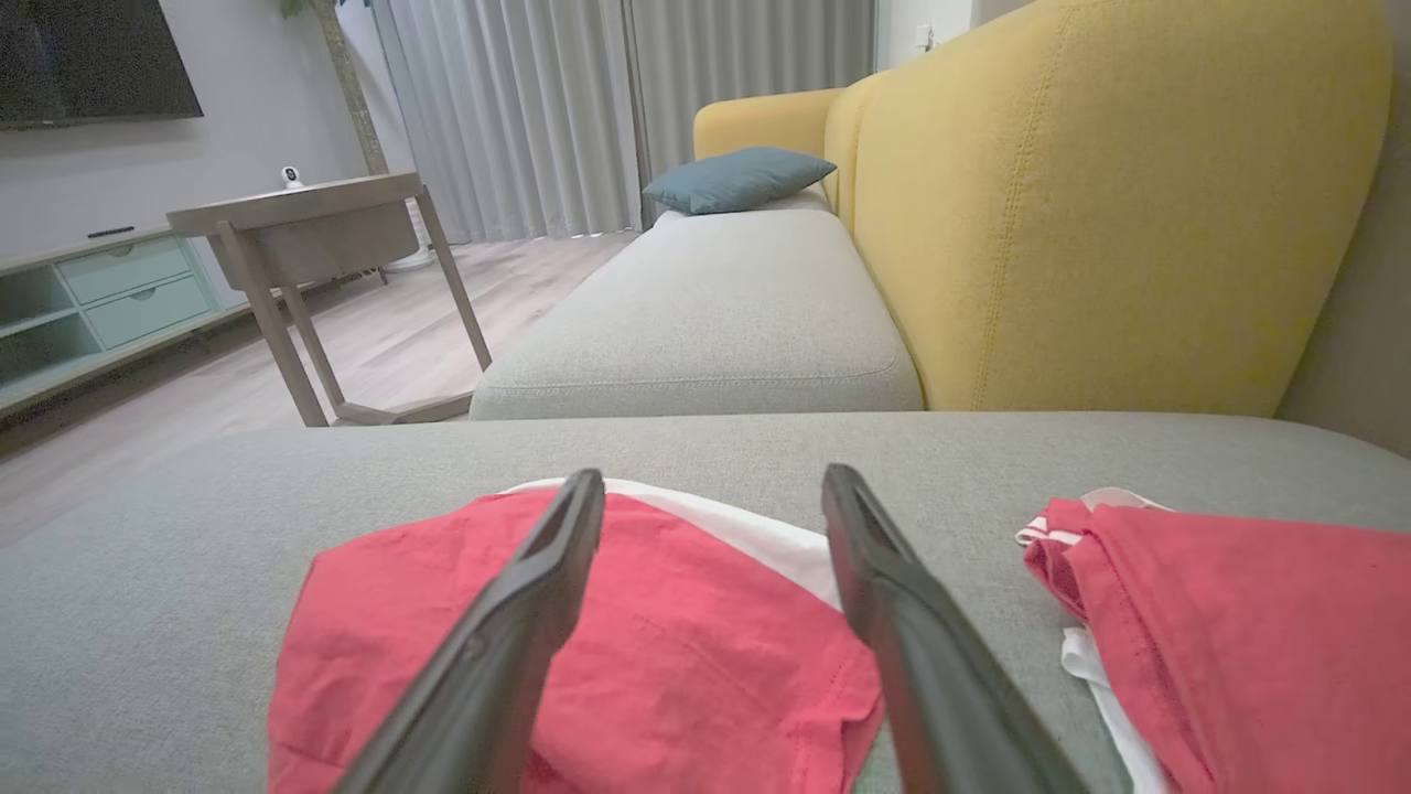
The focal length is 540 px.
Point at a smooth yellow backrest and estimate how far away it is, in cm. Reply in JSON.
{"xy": [1119, 150], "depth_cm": 40.8}
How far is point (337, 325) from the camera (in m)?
2.325
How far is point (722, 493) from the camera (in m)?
0.340
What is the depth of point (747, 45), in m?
3.139
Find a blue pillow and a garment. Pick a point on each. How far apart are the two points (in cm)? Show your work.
Blue pillow: at (728, 183), depth: about 158.9 cm
Garment: at (712, 687), depth: about 19.3 cm
Offset in the image plane: about 84.7 cm
Depth offset = 158.9 - 19.3 = 139.6 cm
Distance = sqrt(offset in the image plane^2 + depth offset^2) = sqrt(84.7^2 + 139.6^2) = 163.3 cm
